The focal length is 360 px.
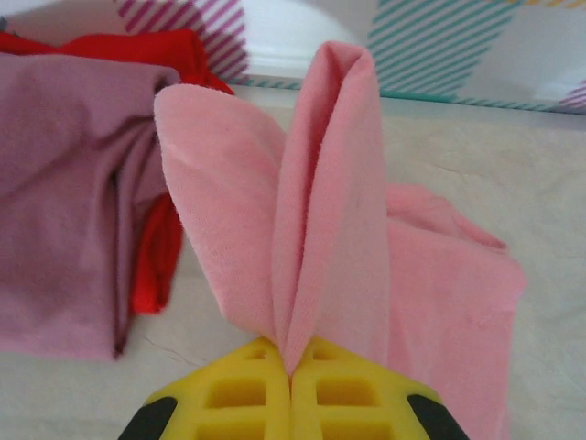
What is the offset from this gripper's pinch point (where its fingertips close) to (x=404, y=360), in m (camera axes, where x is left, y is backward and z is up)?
(-0.068, -0.119, -0.047)

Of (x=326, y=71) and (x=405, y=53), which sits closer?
(x=326, y=71)

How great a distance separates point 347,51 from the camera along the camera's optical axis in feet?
0.327

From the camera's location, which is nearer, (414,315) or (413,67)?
(414,315)

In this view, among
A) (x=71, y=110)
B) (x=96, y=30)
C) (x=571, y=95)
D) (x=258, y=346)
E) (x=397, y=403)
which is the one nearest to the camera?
(x=397, y=403)

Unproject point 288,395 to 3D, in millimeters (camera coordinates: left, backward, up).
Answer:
(0, -64, -31)

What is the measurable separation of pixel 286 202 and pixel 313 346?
3.5cm

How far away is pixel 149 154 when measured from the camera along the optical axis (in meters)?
0.214

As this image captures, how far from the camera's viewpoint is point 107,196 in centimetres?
20.0

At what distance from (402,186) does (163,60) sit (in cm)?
18.5

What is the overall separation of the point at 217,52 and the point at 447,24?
16.3 cm

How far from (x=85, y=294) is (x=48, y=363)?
6.5 centimetres

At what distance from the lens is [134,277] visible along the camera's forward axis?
0.688 ft

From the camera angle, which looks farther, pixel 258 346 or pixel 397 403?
pixel 258 346

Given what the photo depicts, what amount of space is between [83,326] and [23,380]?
0.064 metres

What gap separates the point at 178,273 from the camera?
0.237m

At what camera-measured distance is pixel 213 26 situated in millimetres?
250

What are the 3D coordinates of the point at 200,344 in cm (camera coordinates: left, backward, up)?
(5.5, -22.4, -7.7)

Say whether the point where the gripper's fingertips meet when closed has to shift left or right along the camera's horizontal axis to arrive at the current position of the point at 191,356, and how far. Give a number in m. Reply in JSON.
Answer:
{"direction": "left", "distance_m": 0.060}

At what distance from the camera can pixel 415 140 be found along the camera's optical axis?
27.6 cm

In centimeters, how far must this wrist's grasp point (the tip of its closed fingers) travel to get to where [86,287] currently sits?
14.8

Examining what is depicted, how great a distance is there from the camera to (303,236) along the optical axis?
0.292 ft

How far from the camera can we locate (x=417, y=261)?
8.89 inches

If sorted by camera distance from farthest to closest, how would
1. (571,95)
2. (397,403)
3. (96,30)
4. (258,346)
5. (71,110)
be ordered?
1. (571,95)
2. (96,30)
3. (71,110)
4. (258,346)
5. (397,403)

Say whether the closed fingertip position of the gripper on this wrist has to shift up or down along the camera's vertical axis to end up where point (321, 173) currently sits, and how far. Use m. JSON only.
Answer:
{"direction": "up", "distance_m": 0.047}

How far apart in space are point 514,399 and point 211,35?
315 mm

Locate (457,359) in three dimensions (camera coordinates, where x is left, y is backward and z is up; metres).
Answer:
(-0.104, -0.220, -0.085)
